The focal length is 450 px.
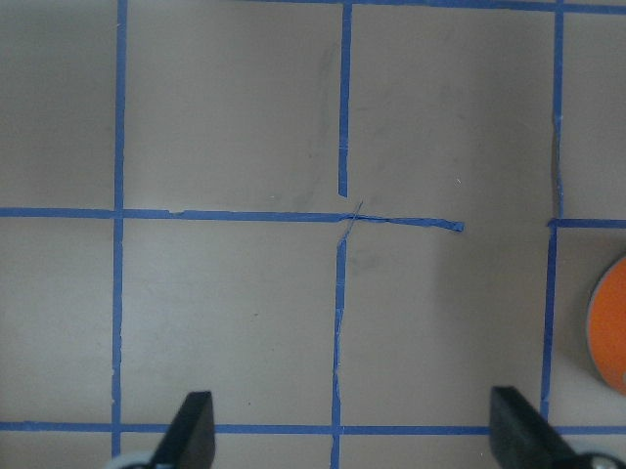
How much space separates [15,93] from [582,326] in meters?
0.682

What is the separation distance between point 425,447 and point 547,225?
0.288 metres

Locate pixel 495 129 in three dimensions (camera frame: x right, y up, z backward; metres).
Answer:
(0.201, 0.118, -0.508)

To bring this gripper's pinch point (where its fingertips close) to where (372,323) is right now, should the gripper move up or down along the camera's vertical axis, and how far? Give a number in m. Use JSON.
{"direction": "down", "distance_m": 0.043}

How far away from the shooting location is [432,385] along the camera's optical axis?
20.38 inches

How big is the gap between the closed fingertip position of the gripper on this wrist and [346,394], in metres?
0.376

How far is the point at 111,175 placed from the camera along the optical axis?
1.626ft

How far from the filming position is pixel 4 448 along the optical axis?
50.8 centimetres

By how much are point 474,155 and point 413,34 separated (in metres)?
0.150

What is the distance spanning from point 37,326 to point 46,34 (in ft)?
1.045

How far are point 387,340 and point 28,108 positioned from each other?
46.8 cm

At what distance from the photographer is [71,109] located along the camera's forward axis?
19.33 inches

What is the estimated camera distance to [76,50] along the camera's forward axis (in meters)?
0.488

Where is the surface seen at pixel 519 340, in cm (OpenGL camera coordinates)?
(23.4, -12.1, -51.9)

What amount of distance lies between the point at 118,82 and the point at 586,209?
0.538 meters

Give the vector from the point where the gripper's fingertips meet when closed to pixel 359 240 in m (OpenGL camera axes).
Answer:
(0.038, 0.051, -0.349)

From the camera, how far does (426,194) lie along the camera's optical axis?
50.9cm

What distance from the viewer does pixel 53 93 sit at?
0.489 meters

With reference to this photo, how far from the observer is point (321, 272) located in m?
0.509

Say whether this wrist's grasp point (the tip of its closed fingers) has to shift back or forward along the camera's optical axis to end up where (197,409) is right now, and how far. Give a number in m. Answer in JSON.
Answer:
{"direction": "back", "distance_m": 0.029}

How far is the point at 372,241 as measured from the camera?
1.671 feet

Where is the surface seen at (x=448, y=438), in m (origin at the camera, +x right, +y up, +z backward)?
(0.153, -0.234, -0.520)
